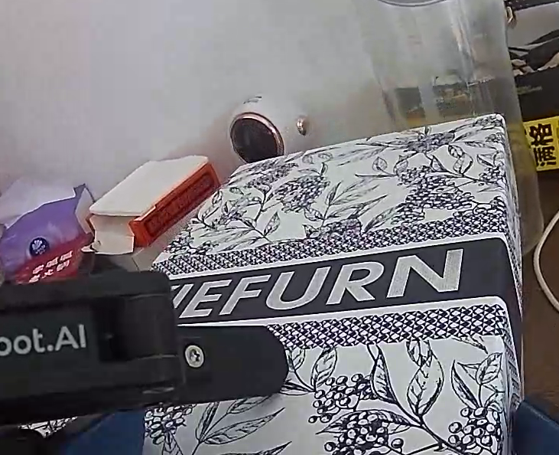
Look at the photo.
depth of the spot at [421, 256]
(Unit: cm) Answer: Maybe 18.1 cm.
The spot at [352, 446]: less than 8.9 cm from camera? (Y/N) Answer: N.
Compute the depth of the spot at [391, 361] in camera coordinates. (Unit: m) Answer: 0.147 m from the camera.
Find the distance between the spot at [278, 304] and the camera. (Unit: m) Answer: Maybe 0.183 m.
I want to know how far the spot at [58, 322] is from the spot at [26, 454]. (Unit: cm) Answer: About 2.8 cm, straight-line.
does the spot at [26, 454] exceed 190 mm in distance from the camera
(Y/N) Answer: N.
